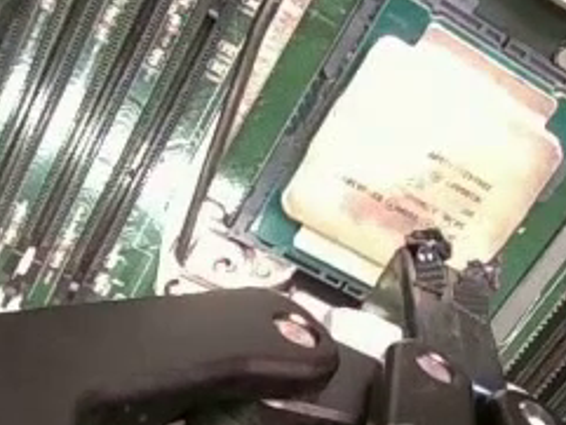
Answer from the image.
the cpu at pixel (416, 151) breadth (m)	0.04
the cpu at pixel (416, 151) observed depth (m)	0.17
